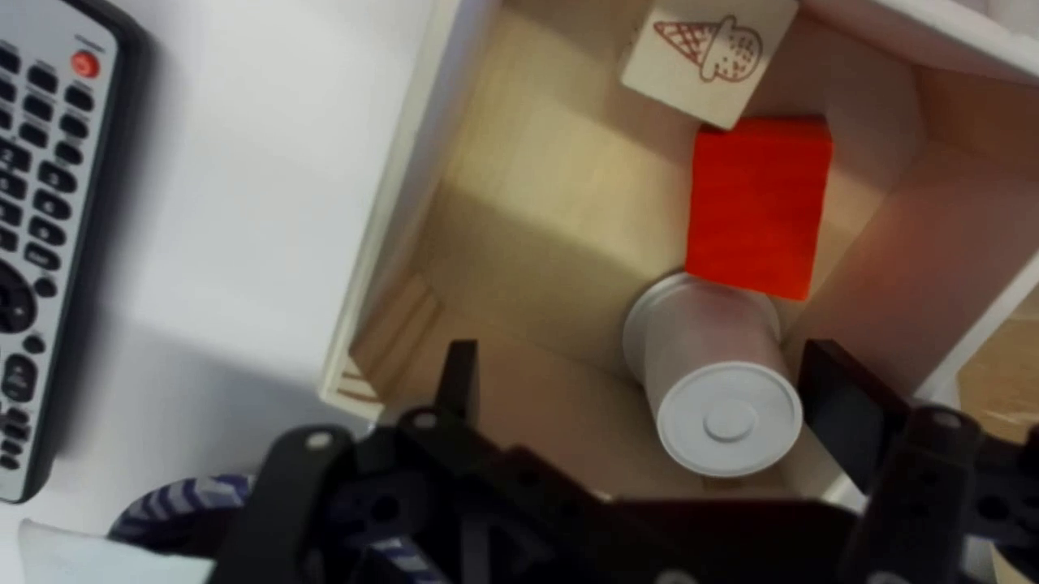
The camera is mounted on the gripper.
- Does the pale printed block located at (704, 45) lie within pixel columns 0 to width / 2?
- no
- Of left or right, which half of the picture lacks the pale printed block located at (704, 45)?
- left
